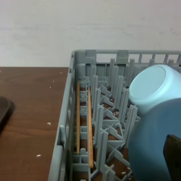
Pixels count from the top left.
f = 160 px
farther from camera: the plain off-white wall seen at (22, 30) or the spot at (64, 134)? -> the plain off-white wall seen at (22, 30)
the spot at (64, 58) further from lens than the spot at (149, 51)
Write 1 for yes and 0 for no. -> 1
The spot at (99, 69) or the spot at (55, 156), which one's closer? -> the spot at (55, 156)
distance from camera to the spot at (141, 67)? -> 49.6cm
